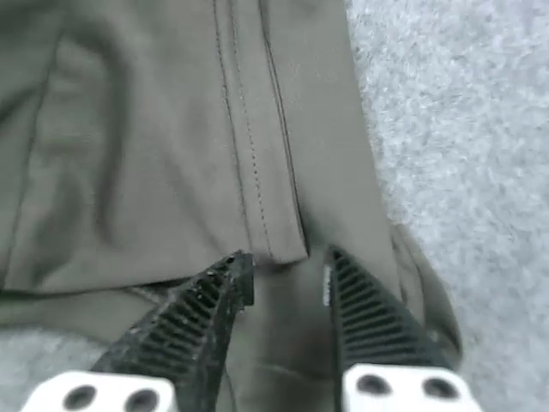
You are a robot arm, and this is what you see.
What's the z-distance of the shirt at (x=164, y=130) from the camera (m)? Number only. 0.143
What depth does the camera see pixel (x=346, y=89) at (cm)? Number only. 14.6
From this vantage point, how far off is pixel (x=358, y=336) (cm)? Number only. 9.0
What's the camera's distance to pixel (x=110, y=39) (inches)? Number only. 5.6
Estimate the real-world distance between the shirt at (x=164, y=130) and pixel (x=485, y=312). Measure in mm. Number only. 150
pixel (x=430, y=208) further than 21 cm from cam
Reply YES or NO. NO
